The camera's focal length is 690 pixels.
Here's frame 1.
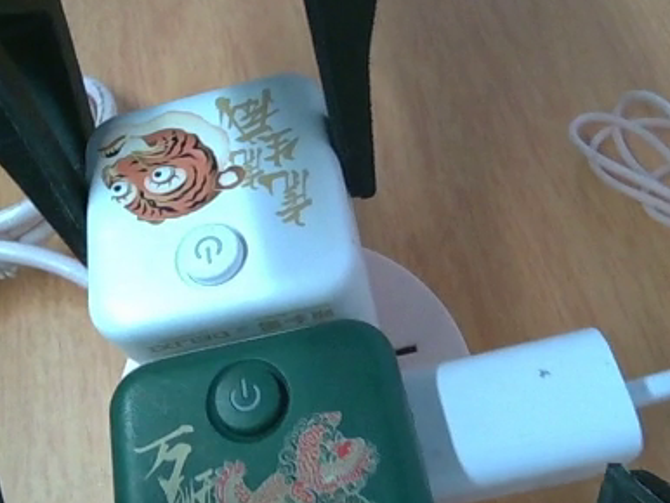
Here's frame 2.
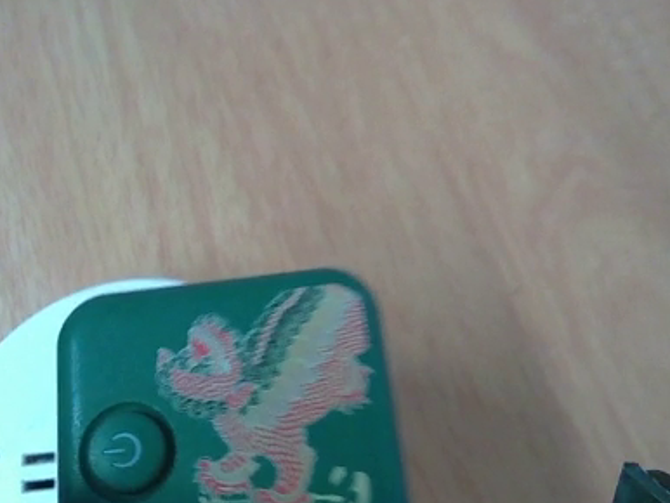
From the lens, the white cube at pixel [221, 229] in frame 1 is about 136 mm away.
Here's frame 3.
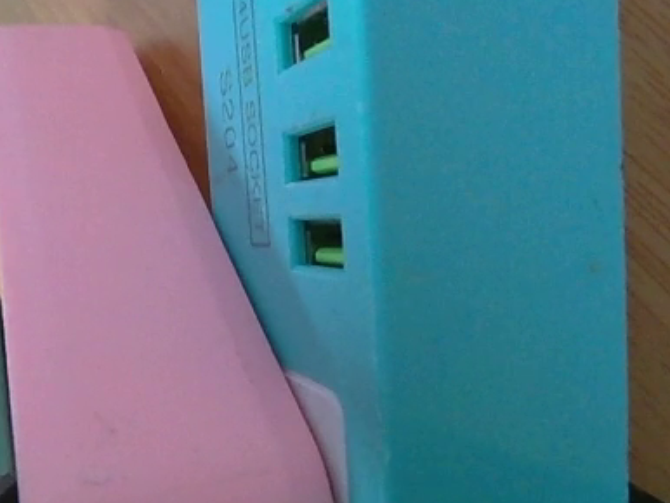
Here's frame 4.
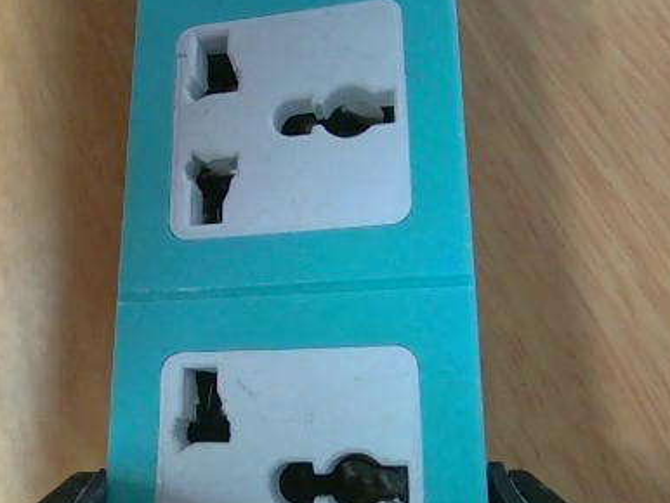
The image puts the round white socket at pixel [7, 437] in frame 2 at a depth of 164 mm.
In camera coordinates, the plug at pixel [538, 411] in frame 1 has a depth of 134 mm.
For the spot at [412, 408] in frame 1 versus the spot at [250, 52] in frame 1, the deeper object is the spot at [250, 52] in frame 1.
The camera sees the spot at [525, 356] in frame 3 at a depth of 64 mm.
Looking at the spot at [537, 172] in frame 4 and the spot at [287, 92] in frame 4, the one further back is the spot at [537, 172] in frame 4.
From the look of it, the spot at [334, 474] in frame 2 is 106 mm from the camera.
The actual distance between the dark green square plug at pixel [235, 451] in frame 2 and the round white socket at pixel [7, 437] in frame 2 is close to 88 mm.
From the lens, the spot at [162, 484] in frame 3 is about 70 mm away.
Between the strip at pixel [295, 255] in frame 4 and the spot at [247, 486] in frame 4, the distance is 29 mm.
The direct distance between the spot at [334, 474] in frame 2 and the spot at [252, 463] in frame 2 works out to 13 mm.
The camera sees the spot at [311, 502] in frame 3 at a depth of 72 mm.
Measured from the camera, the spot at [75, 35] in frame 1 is 303 mm away.
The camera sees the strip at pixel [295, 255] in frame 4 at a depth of 89 mm.
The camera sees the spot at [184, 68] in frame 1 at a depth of 285 mm.
